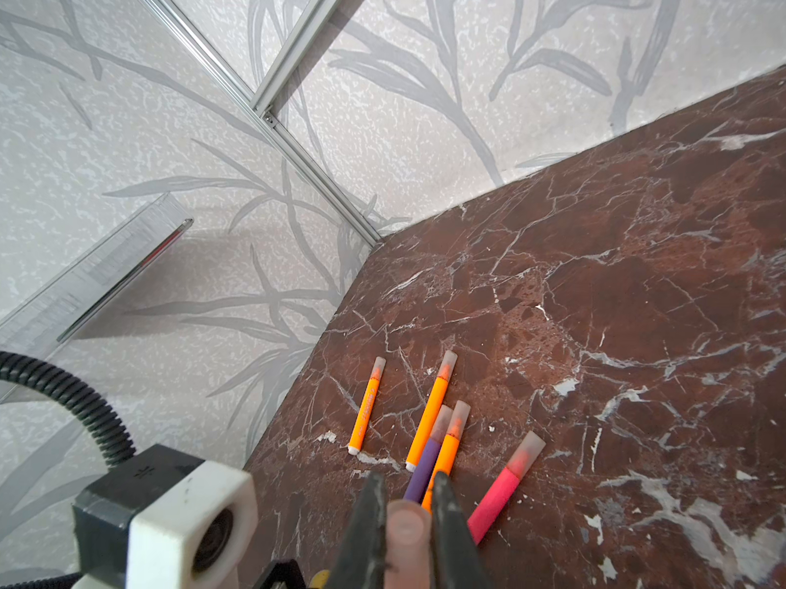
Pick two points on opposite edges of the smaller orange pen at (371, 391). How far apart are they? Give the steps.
True size ≈ 13.2 cm
Opposite edges: (352, 454), (382, 358)
Apparent size = sqrt((382 - 352)^2 + (454 - 358)^2) = 101 px
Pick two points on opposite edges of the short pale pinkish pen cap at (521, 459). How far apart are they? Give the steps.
True size ≈ 3.5 cm
Opposite edges: (512, 473), (538, 436)
Apparent size = sqrt((538 - 512)^2 + (473 - 436)^2) = 45 px
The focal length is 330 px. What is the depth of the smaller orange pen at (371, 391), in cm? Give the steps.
Depth = focal length * true size / apparent size = 330 * 13.2 / 101 = 43.1 cm
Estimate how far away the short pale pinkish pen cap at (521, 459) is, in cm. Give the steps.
Depth = focal length * true size / apparent size = 330 * 3.5 / 45 = 25.7 cm
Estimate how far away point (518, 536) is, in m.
0.251
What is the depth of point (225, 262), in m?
0.688
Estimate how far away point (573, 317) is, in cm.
33.6
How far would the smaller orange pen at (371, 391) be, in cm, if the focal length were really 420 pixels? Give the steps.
Depth = focal length * true size / apparent size = 420 * 13.2 / 101 = 54.9 cm
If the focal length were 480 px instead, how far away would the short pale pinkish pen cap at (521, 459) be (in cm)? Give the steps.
Depth = focal length * true size / apparent size = 480 * 3.5 / 45 = 37.3 cm
